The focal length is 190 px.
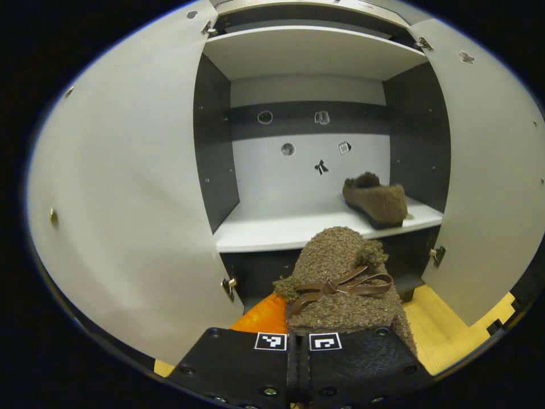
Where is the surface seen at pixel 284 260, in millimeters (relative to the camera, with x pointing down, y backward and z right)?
(181, -496, 31)

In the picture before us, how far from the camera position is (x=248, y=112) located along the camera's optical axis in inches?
17.91

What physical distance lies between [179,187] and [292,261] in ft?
1.268

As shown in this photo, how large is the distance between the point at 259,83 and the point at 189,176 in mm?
410

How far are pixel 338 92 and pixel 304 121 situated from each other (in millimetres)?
153

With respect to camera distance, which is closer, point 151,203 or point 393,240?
point 151,203

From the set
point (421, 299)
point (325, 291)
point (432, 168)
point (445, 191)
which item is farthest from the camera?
point (421, 299)

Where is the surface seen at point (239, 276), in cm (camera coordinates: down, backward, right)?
(20.2, -41.6, -8.9)

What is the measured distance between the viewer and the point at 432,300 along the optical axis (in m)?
0.299

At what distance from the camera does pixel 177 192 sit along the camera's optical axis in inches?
7.75

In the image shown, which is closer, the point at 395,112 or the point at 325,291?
the point at 325,291

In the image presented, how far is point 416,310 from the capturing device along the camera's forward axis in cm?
29.5

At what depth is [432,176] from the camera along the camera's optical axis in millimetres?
283

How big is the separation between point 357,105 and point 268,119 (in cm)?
27.1

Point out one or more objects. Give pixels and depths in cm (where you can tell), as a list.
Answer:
- fuzzy brown shoe [338,283]
- white shelf [277,229]: 32.9 cm
- shoe cabinet [214,142]: 35.0 cm

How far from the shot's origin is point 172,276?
160 mm

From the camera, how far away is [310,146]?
483 mm

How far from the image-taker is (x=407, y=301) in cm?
33.6
